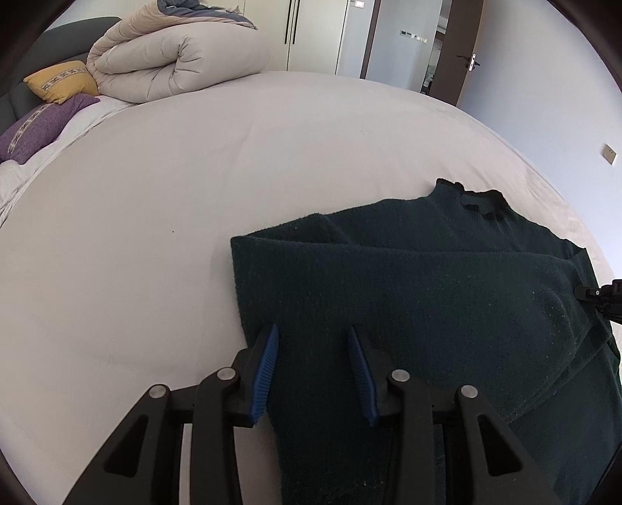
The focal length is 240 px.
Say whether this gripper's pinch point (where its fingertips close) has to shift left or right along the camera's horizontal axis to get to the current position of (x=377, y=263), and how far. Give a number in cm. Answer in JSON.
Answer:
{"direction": "right", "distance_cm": 3.8}

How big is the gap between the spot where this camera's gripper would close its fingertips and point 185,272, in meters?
0.084

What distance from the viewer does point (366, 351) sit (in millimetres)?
88

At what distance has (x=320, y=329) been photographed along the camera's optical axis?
10.9 cm

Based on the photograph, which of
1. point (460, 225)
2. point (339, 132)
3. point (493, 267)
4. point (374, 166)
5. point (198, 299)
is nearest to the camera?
point (198, 299)

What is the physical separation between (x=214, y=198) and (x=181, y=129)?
21.7 cm

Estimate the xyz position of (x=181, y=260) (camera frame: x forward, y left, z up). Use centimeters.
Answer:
(13.8, 8.3, 0.6)

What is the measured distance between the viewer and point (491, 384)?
0.313 feet

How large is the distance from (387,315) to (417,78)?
10.072ft

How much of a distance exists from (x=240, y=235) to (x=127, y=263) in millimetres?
87

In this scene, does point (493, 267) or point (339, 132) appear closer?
point (493, 267)

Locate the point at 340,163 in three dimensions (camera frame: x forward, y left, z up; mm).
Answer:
(225, -29, 107)

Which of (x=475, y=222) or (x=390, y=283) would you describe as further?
(x=475, y=222)

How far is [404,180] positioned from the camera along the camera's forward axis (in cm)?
22.0

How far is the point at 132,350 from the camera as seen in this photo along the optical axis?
9.9 centimetres

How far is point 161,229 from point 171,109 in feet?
1.379

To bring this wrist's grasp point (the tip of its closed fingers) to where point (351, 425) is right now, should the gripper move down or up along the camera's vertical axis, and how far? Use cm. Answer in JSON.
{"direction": "down", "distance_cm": 3.2}

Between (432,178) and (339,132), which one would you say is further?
(339,132)

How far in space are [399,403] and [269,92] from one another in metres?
0.599

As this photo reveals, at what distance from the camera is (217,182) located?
7.49 inches

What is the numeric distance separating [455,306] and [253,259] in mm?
119

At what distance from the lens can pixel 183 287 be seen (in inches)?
4.98

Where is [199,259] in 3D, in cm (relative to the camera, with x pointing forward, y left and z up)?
(14.0, 7.1, 0.6)

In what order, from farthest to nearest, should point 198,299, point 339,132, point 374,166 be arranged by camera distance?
point 339,132
point 374,166
point 198,299

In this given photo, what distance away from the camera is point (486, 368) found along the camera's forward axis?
10.1cm

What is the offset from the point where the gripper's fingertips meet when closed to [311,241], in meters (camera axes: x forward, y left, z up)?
(0.010, 0.000, 0.051)

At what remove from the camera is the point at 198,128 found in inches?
10.91
